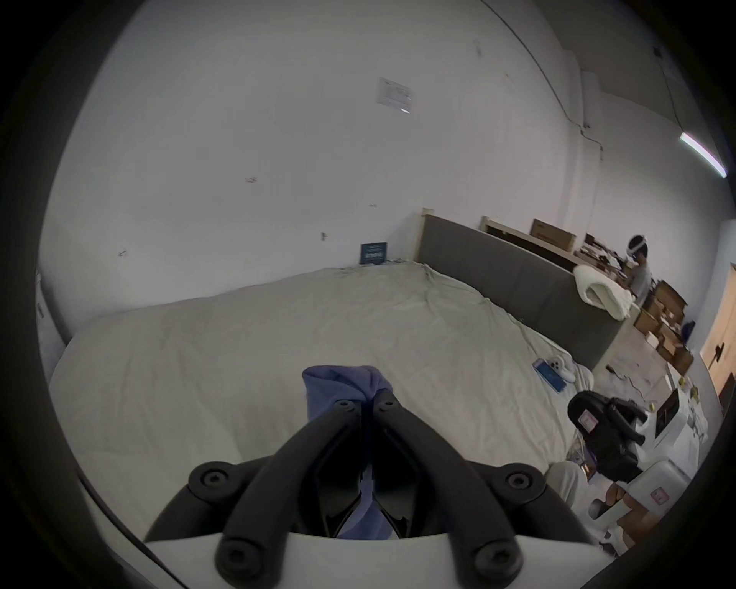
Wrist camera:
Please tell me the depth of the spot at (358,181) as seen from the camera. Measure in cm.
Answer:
I'd say 98.8 cm.
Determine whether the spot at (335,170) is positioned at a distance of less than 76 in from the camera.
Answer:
Yes.
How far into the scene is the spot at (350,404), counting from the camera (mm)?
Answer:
About 89 mm.
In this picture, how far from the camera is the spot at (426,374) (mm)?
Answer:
About 568 mm.
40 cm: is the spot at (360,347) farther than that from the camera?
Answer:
Yes.
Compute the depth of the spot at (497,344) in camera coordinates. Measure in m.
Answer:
About 0.677 m from the camera.
